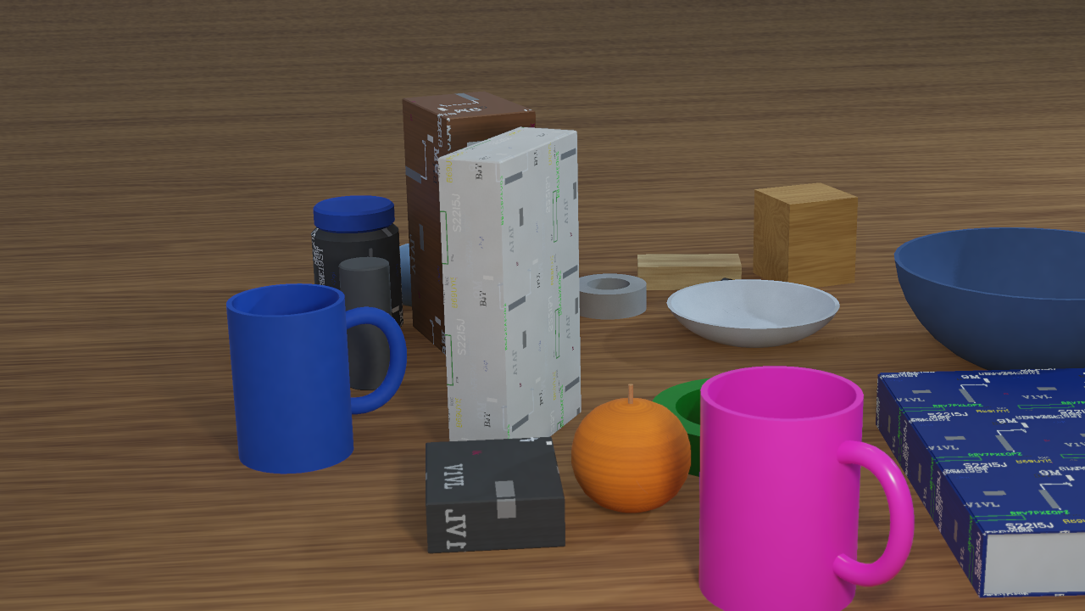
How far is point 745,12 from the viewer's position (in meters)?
3.099

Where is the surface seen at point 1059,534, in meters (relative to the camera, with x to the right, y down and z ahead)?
(0.234, 0.104, 0.697)

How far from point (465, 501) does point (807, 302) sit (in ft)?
1.405

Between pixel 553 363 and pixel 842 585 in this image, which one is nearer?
pixel 842 585

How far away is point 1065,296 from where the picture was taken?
1.069 metres

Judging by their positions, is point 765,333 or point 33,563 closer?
point 33,563

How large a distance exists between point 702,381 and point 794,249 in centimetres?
28.8

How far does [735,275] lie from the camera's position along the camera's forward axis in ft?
3.904

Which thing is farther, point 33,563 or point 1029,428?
point 1029,428

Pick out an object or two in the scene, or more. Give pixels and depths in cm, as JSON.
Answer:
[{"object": "mug", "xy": [790, 492], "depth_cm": 66.7}, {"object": "box", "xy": [511, 284], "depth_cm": 83.6}]

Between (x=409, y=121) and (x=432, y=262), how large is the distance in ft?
0.324

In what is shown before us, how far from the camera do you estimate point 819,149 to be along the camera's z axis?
172.1 centimetres

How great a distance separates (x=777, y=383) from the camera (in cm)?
72.6

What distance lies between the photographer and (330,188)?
1.578m

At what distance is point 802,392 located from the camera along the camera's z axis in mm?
724

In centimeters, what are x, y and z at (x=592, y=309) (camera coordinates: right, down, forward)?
(3.7, 0.3, 112.7)

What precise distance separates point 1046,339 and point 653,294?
0.336 m

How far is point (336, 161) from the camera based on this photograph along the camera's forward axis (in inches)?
67.46
